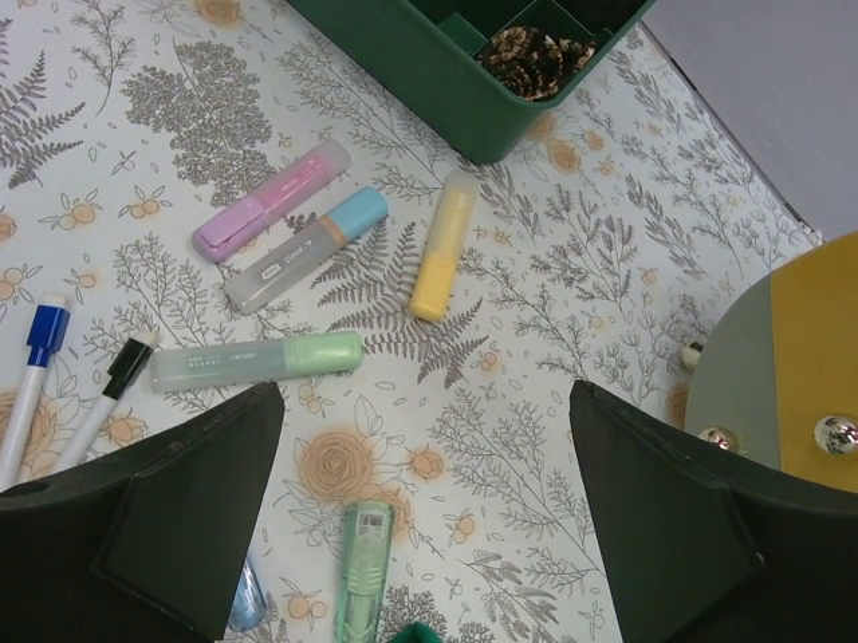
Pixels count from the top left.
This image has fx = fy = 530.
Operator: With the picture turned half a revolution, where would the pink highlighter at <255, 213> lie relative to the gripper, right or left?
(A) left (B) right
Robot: B
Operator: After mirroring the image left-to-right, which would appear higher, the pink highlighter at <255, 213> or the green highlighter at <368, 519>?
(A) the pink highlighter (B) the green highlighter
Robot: A
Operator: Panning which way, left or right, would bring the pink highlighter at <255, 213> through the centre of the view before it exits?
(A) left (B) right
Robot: A
